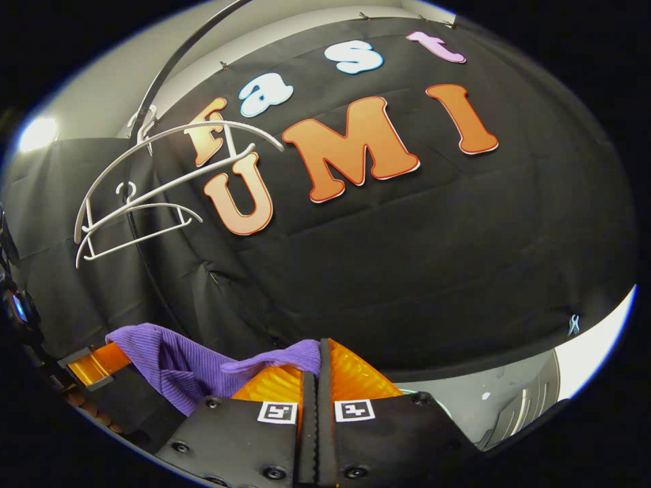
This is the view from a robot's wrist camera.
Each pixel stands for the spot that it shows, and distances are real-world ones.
The distance of the spot at pixel (437, 293) from the spot at pixel (203, 140) is about 120.1 centimeters.
Between the spot at pixel (403, 376) and the spot at pixel (415, 210), the greater distance from the camera belongs to the spot at pixel (403, 376).
The image puts the spot at pixel (203, 140) at a depth of 77.0 centimeters.
The spot at pixel (437, 293) lies at roughly 68.3 centimeters from the camera.
Judging by eye, the spot at pixel (371, 196) is 65.9 centimeters from the camera.
The estimated depth of the spot at pixel (268, 226) from the camera is 79.1 centimeters.
